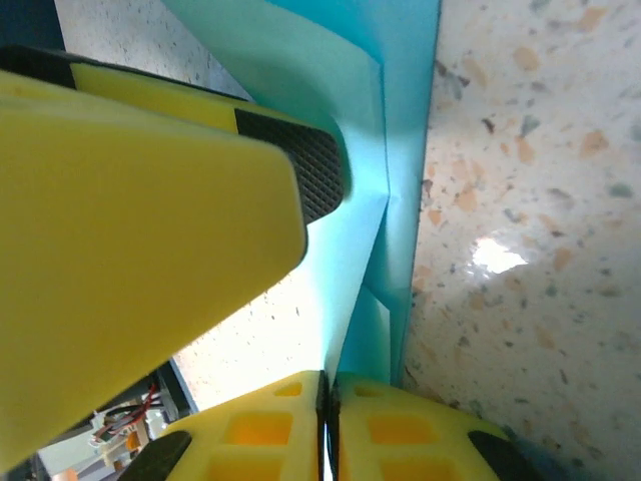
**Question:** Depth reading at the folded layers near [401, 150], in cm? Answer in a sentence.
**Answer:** The picture puts the folded layers near [401, 150] at a depth of 6.5 cm.

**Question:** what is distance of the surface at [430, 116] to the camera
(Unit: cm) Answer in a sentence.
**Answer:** Along the camera's viewing axis, the surface at [430, 116] is 6.1 cm out.

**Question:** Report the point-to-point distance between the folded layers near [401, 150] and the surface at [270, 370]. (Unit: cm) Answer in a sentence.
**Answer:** The folded layers near [401, 150] and the surface at [270, 370] sit about 10.8 cm from each other.

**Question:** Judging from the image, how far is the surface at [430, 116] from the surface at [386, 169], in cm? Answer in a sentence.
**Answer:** From the surface at [430, 116] to the surface at [386, 169] it is 1.2 cm.

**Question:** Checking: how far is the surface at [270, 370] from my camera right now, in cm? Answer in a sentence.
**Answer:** From the viewpoint of this photo, the surface at [270, 370] is 14.7 cm away.

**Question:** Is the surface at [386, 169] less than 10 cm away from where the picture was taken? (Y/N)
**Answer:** Y

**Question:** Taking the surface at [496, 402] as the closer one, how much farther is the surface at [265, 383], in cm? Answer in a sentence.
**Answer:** The depth of the surface at [265, 383] minus the depth of the surface at [496, 402] comes out to 9.2 cm.

